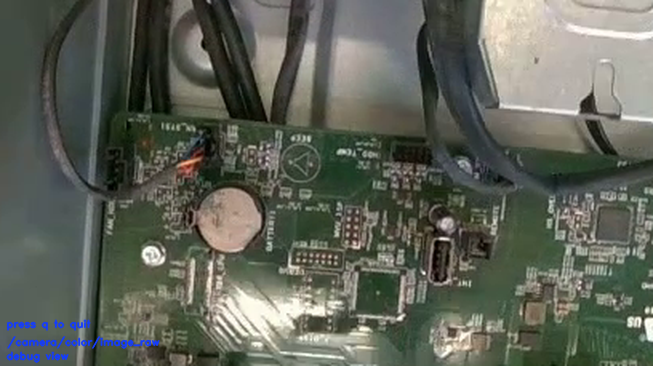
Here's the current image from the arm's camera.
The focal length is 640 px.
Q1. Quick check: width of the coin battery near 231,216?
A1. 2.2 cm

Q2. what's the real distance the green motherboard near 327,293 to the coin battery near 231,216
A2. 4.0 cm

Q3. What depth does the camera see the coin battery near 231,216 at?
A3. 19.5 cm

